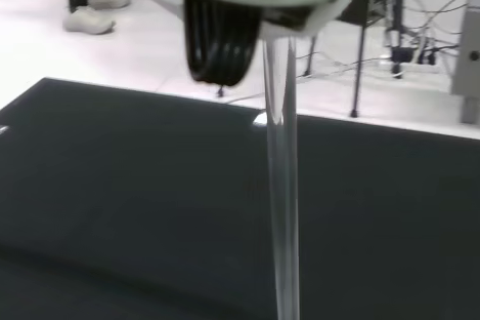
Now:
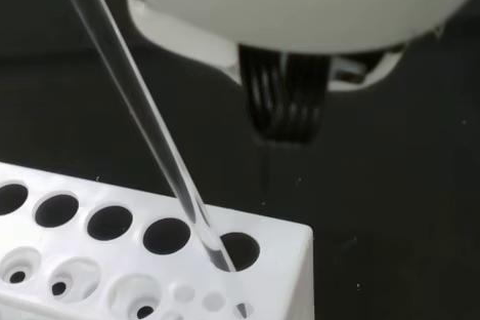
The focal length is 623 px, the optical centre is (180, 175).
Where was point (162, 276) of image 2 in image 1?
out of view
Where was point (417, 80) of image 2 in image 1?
out of view
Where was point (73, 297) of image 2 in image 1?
out of view
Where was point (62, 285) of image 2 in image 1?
out of view
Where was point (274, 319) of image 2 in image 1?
out of view
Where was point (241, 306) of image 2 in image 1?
out of view
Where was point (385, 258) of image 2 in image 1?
out of view
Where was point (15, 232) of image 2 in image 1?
out of view
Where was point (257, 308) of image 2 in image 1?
out of view
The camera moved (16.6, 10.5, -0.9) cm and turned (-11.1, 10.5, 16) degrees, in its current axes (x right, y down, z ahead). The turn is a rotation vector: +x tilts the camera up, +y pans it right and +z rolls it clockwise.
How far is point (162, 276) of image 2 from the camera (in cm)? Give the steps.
Same point in image 1: out of view, so can't triangulate
Depth ≈ 26.2 cm
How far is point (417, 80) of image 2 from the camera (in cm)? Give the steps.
Same point in image 1: out of view, so can't triangulate
Depth ≈ 44.6 cm
